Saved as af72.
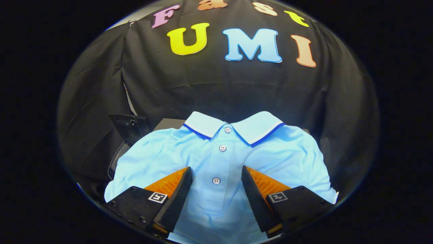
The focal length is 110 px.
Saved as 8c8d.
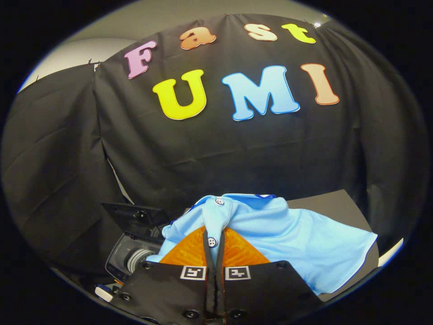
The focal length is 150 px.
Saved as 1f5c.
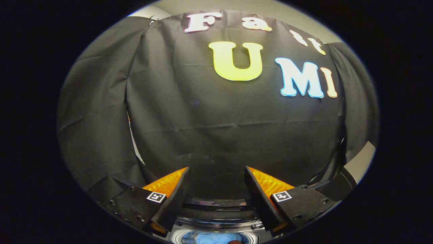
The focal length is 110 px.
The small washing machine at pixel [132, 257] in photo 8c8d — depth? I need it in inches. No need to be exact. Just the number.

18

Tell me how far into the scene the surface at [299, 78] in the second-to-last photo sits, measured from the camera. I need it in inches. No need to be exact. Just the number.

23

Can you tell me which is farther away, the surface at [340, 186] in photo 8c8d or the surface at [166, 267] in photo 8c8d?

surface at [340, 186] in photo 8c8d

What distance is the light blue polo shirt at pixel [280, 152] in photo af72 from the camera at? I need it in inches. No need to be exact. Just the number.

6

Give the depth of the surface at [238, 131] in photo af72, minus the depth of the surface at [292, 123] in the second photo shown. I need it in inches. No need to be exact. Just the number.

-20

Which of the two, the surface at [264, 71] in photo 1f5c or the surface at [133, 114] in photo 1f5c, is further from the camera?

surface at [264, 71] in photo 1f5c

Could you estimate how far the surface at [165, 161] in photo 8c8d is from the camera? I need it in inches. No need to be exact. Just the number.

35

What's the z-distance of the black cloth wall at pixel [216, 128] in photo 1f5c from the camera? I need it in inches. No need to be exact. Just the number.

23

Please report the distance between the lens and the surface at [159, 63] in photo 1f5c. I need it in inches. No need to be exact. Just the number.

17

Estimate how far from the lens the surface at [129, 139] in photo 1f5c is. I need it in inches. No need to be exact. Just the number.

18

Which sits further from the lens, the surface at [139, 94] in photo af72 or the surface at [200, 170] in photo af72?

surface at [139, 94] in photo af72

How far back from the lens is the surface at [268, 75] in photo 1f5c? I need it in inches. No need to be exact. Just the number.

21

